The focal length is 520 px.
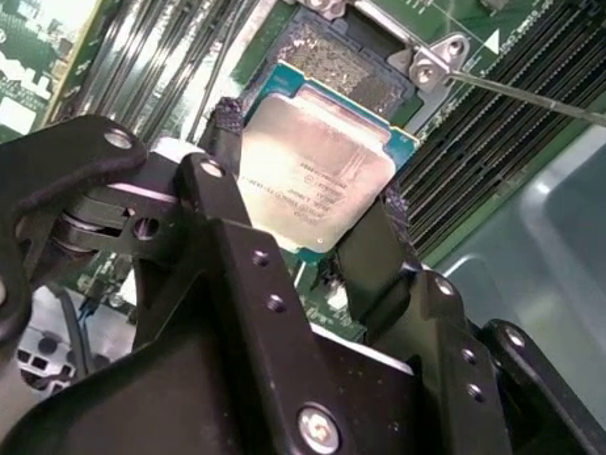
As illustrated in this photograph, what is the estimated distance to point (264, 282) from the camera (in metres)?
0.080

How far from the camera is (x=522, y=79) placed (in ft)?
0.619

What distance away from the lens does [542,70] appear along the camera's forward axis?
18.6cm

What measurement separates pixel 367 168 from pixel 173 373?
0.302 ft

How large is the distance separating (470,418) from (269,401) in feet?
0.116

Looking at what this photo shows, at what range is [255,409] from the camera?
63 mm

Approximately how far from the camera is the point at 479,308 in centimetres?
21.0

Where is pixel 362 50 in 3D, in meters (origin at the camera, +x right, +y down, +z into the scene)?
(0.021, -0.062, 0.182)

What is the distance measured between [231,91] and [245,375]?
14.2 centimetres

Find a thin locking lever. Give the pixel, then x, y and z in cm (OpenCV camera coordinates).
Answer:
[531,97], at (6.3, -3.6, 14.7)

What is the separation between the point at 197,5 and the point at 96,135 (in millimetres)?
93

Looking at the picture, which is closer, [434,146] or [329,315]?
[434,146]

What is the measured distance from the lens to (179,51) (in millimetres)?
180

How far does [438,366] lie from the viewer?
0.297 feet

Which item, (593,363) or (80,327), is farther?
(80,327)

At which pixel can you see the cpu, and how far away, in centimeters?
(331,152), 14.1 centimeters

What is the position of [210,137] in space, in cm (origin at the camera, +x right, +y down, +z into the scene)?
(-2.3, -2.3, 12.9)

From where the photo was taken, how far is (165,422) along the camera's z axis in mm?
60

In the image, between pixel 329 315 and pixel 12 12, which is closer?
pixel 12 12
